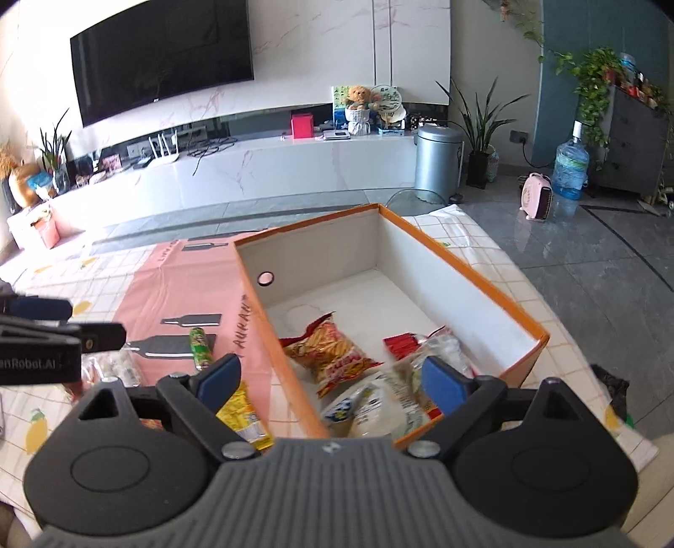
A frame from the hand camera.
Of the two, the orange box at 421,269 and the striped red-yellow bag at 333,352, the one nearest the camera is the striped red-yellow bag.
Of the two, the small red packet at 402,344 and the white bag at 379,405, the one nearest the camera is the white bag.
Of the two, point 198,251 and point 308,82, the one nearest the camera is point 198,251.
Of the two, point 568,109 and point 162,281, the one nearest the camera is point 162,281.
Of the two, point 251,264 and point 541,148, the one nearest the camera is point 251,264.
